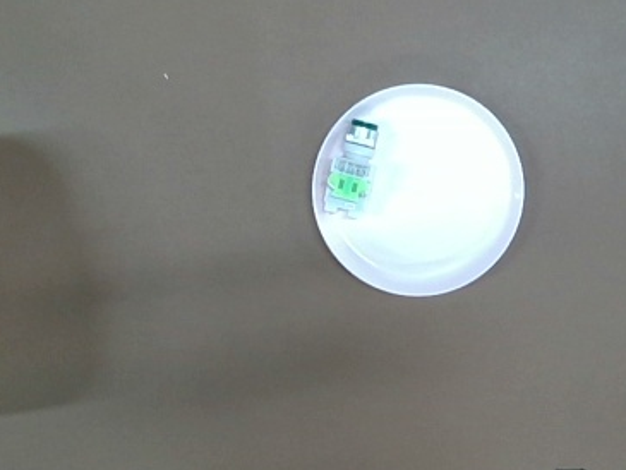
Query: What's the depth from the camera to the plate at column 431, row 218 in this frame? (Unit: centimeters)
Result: Around 60 cm.
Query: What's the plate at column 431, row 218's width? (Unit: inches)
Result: Around 7 in.
